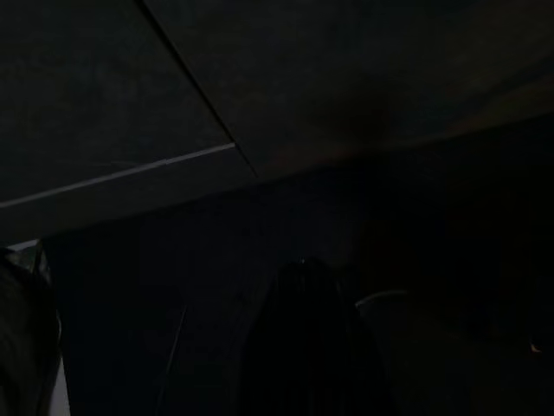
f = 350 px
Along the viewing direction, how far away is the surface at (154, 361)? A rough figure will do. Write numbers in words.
sixty-eight centimetres
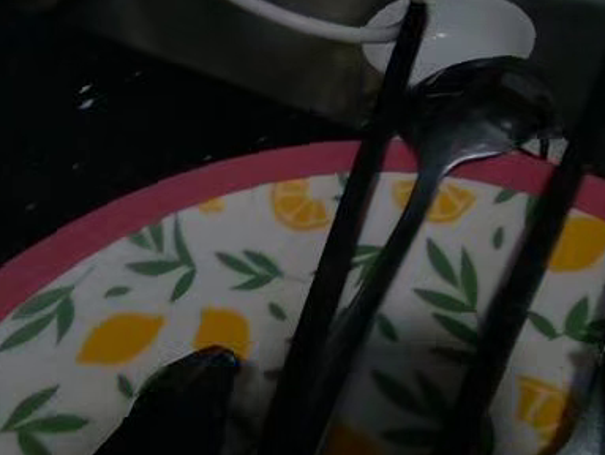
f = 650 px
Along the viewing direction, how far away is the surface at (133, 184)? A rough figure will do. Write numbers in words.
twenty-one centimetres
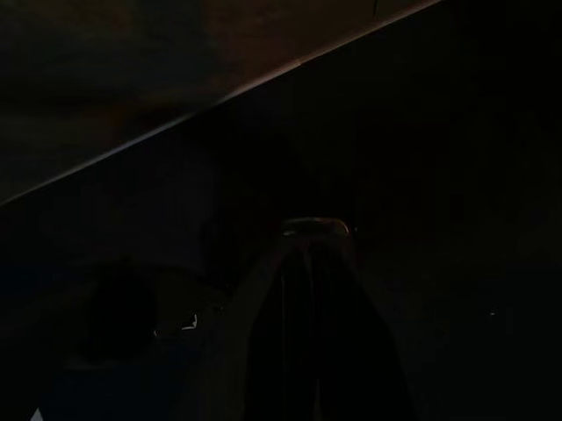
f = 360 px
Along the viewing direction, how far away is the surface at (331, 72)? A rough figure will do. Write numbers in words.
fifty-six centimetres
